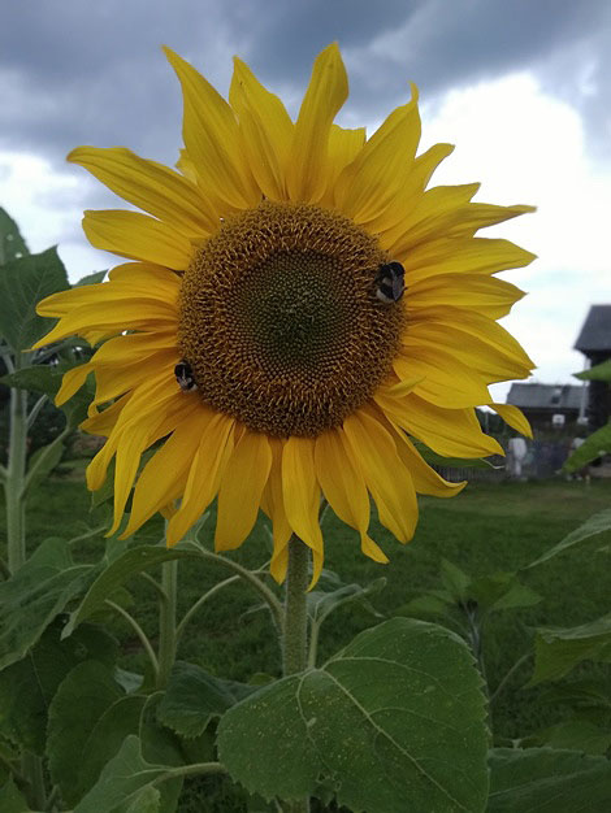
i need the depth for the large green leaf at (369, 725)
A) 55.2 cm
B) 26.8 cm
C) 234.3 cm
D) 113.7 cm
A
From the camera's point of view, is the yellow petal at (213, 139) more than 140 cm away?
A) Yes
B) No
B
Calculate the distance from the yellow petal at (213, 139) to the green stem at (295, 627).
A) 13.5 cm
B) 7.4 cm
C) 4.0 cm
D) 24.7 cm
D
Distance between the brown flower center at (287, 318) and the large green leaf at (369, 725) please
A) 20.2 cm
B) 29.6 cm
C) 13.8 cm
A
What's the distance to the green stem at (295, 627) from the camera position?
A) 94.6 cm
B) 27.9 cm
C) 41.9 cm
D) 63.0 cm
D
I'm trying to figure out if the yellow flower or the surface at (66, 694) is closer to the camera. Which?
A) the yellow flower
B) the surface at (66, 694)
A
Not the pixel distance, the real one: how far is the surface at (416, 272) from the yellow flower at (289, 318)?
A) 6.8 cm
B) 55.8 cm
C) 27.7 cm
D) 13.7 cm
A
